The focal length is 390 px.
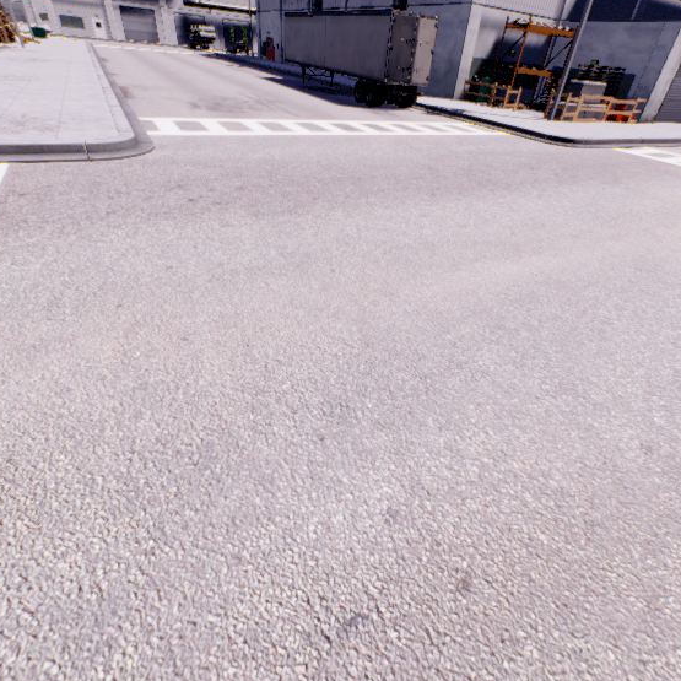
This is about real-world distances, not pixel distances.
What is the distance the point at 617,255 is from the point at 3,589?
27.1 feet

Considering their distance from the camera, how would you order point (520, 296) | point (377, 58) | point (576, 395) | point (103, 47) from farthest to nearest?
point (103, 47) → point (377, 58) → point (520, 296) → point (576, 395)

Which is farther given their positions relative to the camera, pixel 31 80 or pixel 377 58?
pixel 377 58

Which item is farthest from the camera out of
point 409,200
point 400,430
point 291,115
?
point 291,115

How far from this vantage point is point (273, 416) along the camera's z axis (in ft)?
10.5

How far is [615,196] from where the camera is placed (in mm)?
9653

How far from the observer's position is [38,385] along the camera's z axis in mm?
3318

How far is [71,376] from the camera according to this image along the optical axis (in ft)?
11.2

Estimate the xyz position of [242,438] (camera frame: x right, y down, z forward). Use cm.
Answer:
(-73, 74, 300)

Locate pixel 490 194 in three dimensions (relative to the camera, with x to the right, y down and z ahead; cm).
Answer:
(348, -338, 895)

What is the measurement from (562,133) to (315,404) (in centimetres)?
1931

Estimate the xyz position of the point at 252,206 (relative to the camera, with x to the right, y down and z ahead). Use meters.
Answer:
(-1.57, -2.40, 7.12)

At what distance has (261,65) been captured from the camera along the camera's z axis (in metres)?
41.9

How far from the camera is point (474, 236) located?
673cm

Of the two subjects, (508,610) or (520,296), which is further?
(520,296)

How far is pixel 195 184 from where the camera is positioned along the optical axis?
7.91 metres

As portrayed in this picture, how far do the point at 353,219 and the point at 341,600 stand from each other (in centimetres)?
603

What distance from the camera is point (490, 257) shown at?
19.9 ft

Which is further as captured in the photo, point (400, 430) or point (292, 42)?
point (292, 42)

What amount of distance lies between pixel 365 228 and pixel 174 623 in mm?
5830

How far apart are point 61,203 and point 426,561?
751cm

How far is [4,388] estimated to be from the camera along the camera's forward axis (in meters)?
3.28

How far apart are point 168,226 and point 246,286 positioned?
7.43 feet
